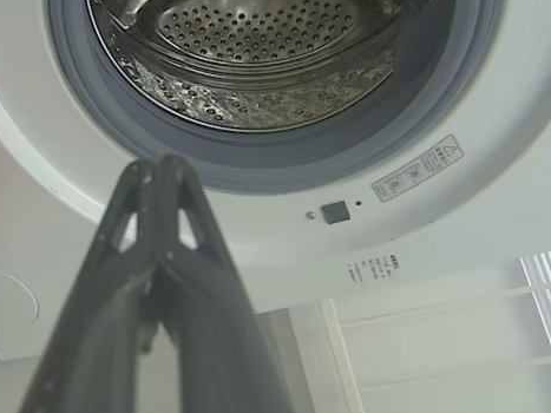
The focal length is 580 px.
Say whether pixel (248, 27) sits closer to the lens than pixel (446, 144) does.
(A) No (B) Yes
(A) No
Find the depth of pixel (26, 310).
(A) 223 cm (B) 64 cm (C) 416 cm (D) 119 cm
(B) 64 cm
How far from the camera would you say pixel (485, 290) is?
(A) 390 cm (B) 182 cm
(B) 182 cm
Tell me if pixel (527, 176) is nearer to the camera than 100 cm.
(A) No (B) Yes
(B) Yes
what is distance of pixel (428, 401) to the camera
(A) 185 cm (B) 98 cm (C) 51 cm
(A) 185 cm
